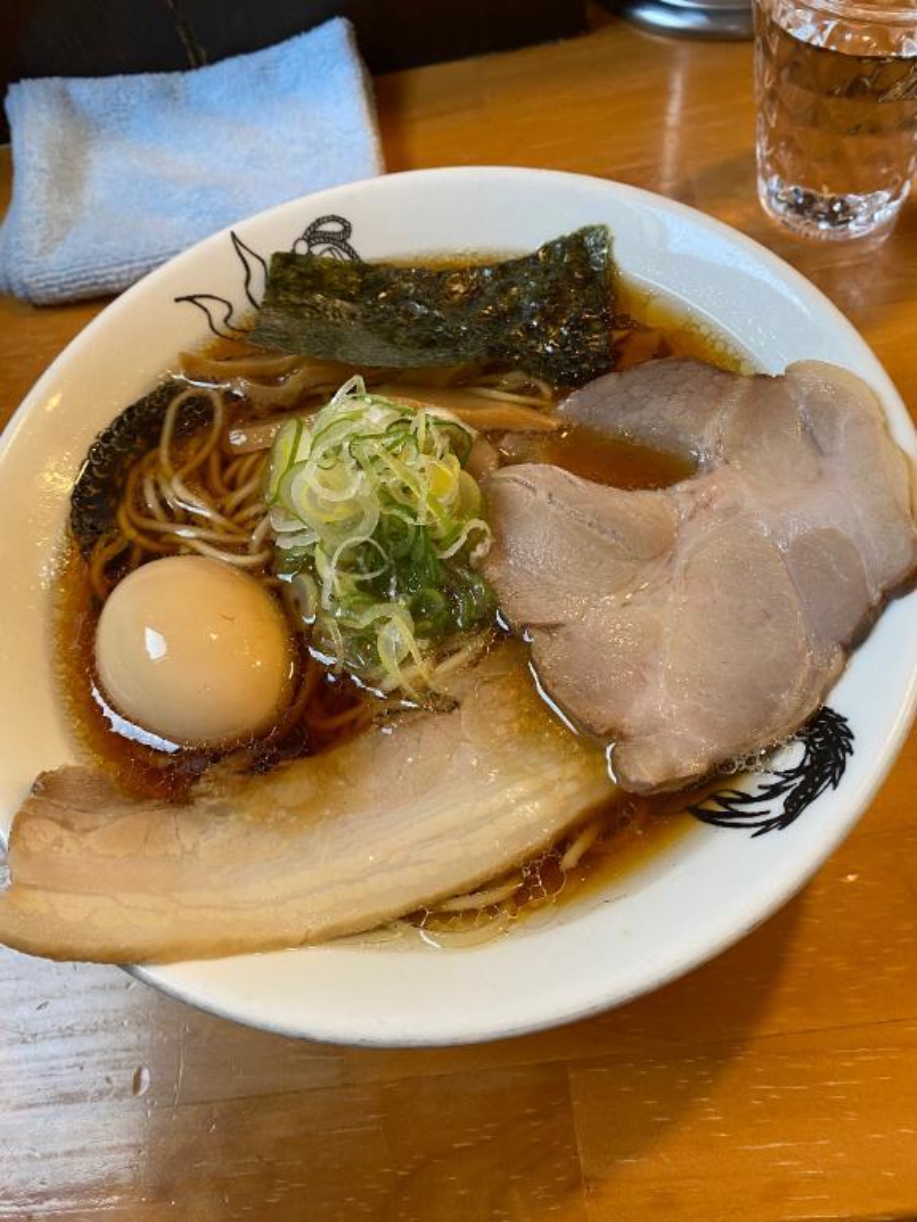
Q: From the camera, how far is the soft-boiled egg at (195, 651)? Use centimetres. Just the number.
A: 31.6
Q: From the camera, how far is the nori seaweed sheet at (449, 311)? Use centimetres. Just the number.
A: 36.9
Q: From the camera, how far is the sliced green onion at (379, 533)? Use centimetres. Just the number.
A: 32.1
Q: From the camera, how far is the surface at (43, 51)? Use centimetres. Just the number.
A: 44.8
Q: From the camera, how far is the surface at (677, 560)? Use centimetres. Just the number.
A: 32.5
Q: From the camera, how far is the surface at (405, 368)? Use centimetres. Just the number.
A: 36.3
